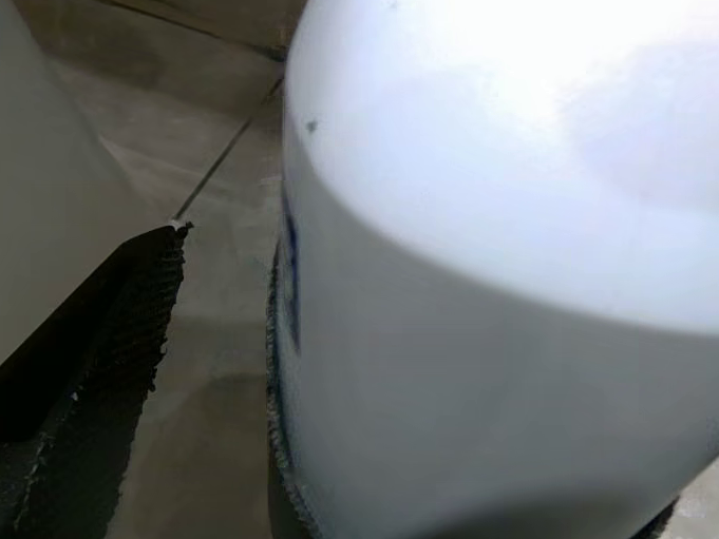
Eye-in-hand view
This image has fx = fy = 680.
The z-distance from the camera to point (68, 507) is 8 centimetres.
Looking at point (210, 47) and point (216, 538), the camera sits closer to point (216, 538).
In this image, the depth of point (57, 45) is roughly 40 centimetres.
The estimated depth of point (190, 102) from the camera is 38 centimetres.
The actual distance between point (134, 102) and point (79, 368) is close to 32 centimetres.
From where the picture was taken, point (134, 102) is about 38 centimetres away.
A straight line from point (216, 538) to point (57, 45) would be 30 centimetres long.
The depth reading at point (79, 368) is 9 centimetres.
